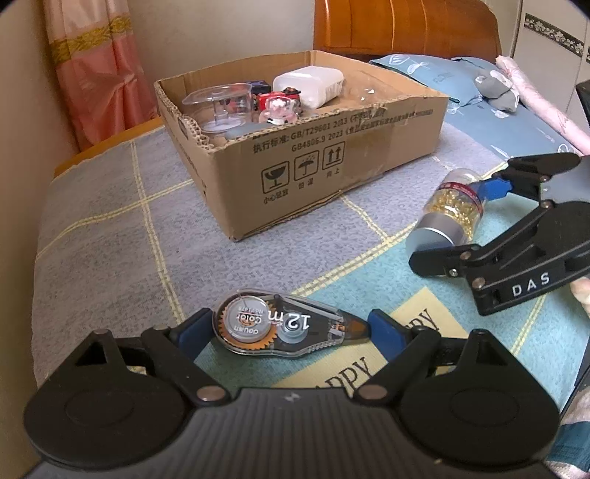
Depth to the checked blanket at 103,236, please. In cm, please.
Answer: About 20 centimetres
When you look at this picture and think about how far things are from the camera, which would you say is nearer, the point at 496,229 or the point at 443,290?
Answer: The point at 443,290
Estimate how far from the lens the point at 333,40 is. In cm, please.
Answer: About 82 centimetres
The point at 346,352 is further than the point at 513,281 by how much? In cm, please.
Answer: About 4 centimetres
